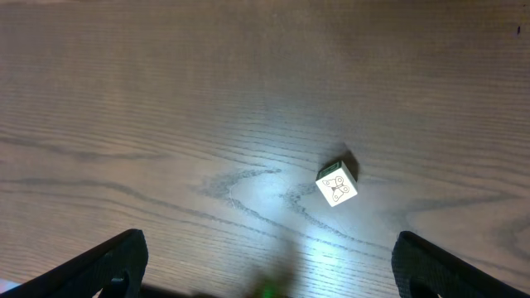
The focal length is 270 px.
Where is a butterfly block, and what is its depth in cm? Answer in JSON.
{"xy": [335, 181], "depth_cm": 25.9}
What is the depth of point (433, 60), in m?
0.243
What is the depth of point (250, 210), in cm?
32.4
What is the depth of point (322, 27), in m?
0.262
